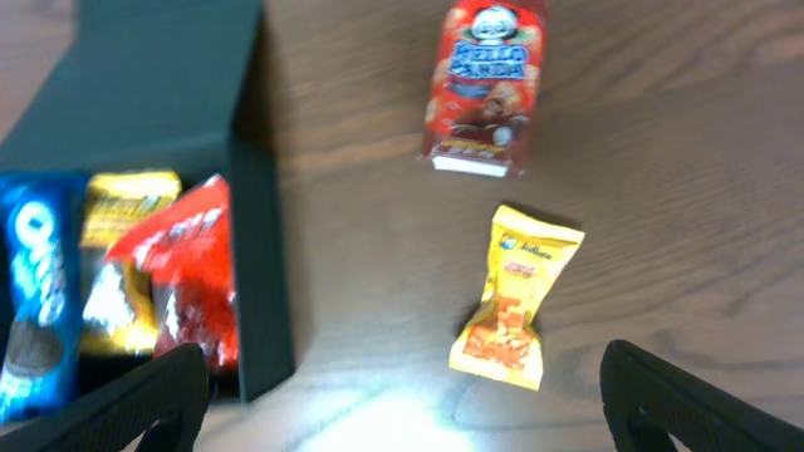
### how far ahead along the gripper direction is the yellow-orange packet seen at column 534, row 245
19.3 cm

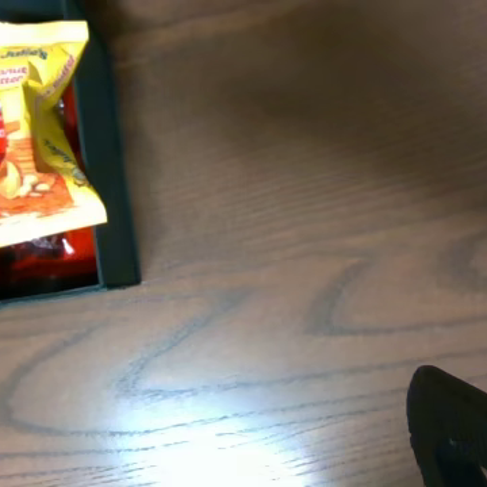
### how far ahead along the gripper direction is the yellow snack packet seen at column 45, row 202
13.4 cm

